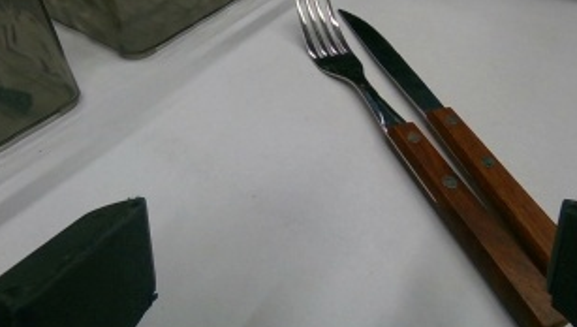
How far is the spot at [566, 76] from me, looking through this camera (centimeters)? It's 22.7 centimeters away.
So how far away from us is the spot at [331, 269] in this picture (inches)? 5.4 inches.
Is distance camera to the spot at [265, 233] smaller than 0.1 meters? no
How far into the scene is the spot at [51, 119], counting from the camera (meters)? Roughly 0.180 meters.
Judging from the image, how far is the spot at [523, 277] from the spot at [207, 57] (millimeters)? 175 millimeters
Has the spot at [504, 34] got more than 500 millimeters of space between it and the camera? no
